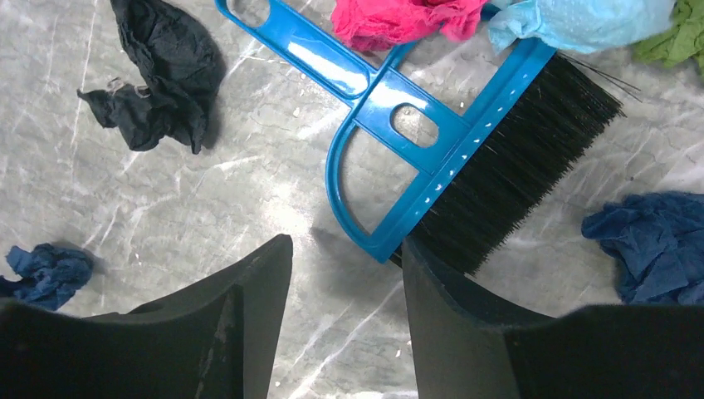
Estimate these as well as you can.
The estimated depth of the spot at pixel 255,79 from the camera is 16.2 cm.
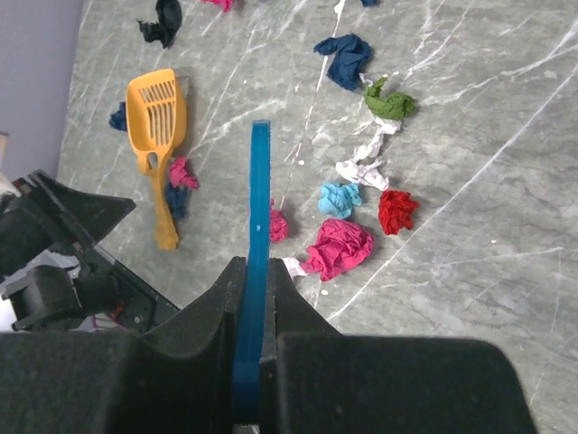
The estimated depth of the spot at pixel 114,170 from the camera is 62.5 cm.
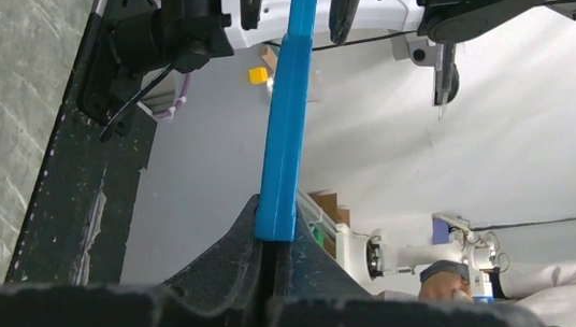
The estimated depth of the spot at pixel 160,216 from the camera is 55.4 cm.
